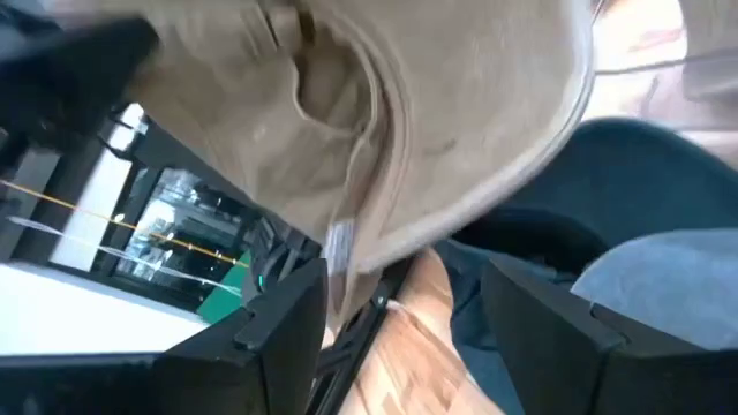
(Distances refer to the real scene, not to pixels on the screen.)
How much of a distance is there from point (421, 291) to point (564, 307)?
1.319 ft

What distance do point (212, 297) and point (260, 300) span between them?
2.962 meters

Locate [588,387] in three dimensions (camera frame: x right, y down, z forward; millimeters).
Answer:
(36, 30, 62)

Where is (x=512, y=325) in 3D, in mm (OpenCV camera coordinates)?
(32, 27, 86)

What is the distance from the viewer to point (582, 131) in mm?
239

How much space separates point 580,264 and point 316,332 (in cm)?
22.3

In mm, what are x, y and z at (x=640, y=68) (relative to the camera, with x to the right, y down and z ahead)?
(225, -119, 313)

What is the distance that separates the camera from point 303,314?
0.260ft

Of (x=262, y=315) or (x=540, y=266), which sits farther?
(x=540, y=266)

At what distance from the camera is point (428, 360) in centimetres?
39.6

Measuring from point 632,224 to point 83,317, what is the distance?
3070 millimetres

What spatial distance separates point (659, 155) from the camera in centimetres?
22.4

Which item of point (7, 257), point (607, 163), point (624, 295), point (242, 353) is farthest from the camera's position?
point (7, 257)

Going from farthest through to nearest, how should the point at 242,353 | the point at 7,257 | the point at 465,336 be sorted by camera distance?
the point at 7,257 > the point at 465,336 > the point at 242,353

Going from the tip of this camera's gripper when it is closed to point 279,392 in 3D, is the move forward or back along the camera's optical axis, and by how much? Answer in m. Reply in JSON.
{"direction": "back", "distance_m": 0.043}

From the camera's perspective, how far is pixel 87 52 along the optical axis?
164 mm

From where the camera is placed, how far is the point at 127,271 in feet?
8.299

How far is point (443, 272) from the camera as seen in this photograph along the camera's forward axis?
44.2cm

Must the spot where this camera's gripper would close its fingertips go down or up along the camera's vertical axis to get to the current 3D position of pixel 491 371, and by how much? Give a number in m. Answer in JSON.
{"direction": "down", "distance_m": 0.111}

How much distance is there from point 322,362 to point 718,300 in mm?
439

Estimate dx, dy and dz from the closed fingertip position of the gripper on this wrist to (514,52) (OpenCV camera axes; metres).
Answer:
(0.045, -0.080, 0.038)

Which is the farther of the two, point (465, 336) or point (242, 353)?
point (465, 336)

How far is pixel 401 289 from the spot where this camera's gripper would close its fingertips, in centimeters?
41.1

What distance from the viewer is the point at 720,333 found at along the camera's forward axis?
0.500 feet

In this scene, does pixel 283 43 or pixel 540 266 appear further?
pixel 540 266

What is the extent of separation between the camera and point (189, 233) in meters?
2.554
